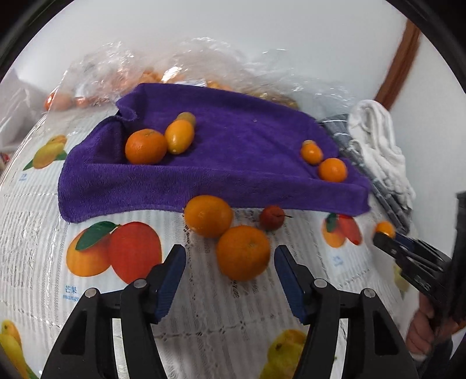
Q1. Planning a pinch grasp on the large orange near x=207, y=215: how wide is it? Answer in millimetres. Tell me briefly.
A1. 34 mm wide.

Q2. Judging from the image, how far is the large orange near x=207, y=215 from the purple terry towel near x=243, y=157? Answer in millimetres. Tell me briefly.
A2. My estimate is 110 mm.

Q3. Depth check: which is nearer the camera, the large orange near x=207, y=215 or the purple terry towel near x=243, y=157? Tell me briefly.
A3. That would be the large orange.

